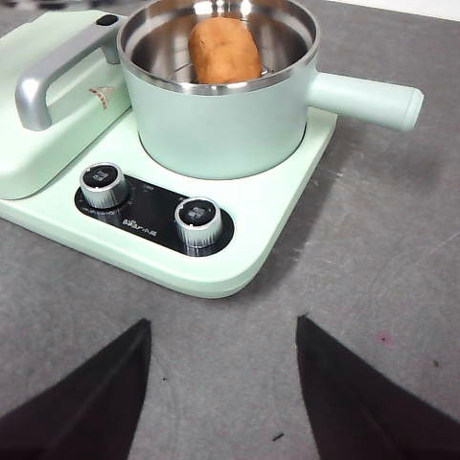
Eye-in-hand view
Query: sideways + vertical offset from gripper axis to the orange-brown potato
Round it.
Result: 0cm to the right, 7cm up
